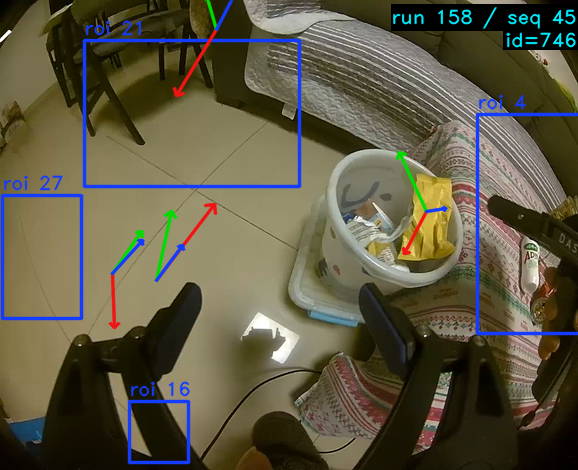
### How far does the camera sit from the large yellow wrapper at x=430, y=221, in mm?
~223 mm

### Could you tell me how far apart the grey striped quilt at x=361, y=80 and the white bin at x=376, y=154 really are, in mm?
~323 mm

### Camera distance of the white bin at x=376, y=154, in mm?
~267 mm

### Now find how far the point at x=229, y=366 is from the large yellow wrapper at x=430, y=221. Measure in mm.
~443 mm

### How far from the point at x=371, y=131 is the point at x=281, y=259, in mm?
~424 mm

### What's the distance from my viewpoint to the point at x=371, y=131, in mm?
~540 mm

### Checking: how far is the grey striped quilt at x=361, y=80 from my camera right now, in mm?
~435 mm

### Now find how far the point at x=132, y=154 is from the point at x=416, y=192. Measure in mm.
~824 mm

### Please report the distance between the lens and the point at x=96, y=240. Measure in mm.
~474 mm

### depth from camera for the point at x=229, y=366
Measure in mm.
~389 mm

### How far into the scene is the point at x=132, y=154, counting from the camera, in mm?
~629 mm

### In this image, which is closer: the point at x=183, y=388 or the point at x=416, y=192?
the point at x=416, y=192

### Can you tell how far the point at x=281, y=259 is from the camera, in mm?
~509 mm

